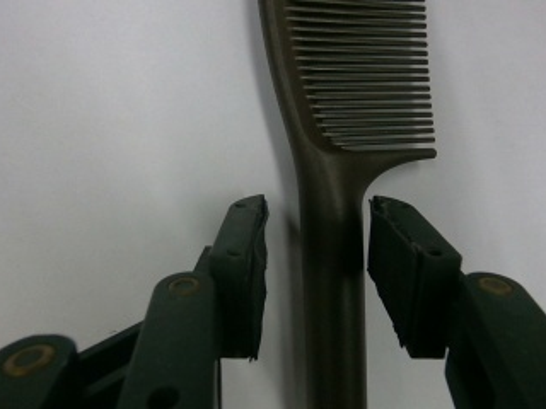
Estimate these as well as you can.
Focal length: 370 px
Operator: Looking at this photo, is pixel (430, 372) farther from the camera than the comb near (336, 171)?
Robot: Yes
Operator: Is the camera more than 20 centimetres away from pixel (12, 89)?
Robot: No
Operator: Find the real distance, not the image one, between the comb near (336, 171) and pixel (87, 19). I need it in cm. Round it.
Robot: 8 centimetres
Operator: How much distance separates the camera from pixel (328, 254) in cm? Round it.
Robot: 9 centimetres
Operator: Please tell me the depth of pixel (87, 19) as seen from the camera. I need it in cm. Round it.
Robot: 10 centimetres
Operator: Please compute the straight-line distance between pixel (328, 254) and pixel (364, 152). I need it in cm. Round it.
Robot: 3 centimetres
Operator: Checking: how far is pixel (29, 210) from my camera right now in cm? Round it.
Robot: 11 centimetres
